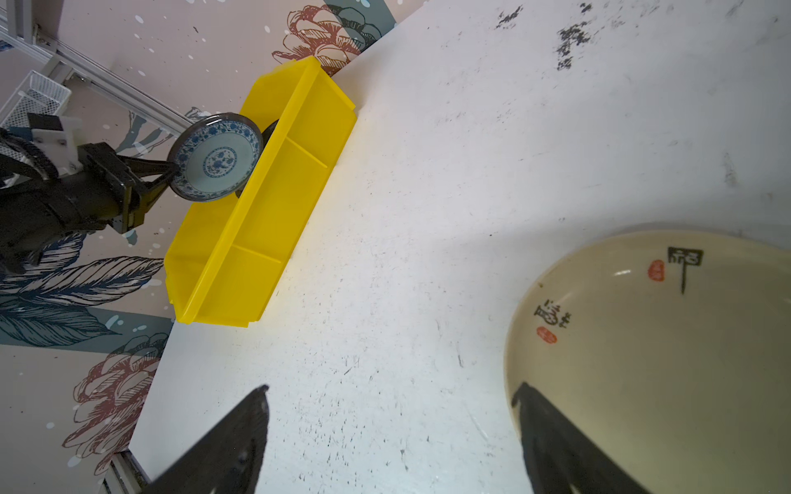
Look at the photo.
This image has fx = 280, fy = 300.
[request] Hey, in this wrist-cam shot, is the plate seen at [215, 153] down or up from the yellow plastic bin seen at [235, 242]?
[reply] Up
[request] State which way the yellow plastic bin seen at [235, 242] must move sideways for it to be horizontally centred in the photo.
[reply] Right
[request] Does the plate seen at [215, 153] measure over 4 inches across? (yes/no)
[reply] Yes
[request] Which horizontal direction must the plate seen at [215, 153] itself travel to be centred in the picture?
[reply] Right
